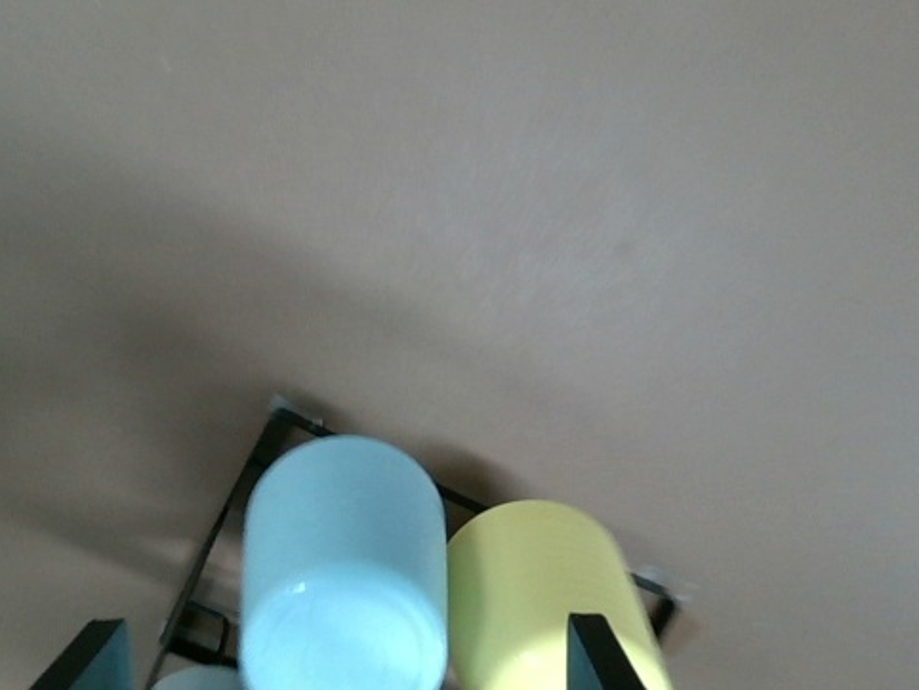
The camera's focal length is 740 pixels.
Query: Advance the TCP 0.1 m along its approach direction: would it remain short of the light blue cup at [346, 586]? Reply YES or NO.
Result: NO
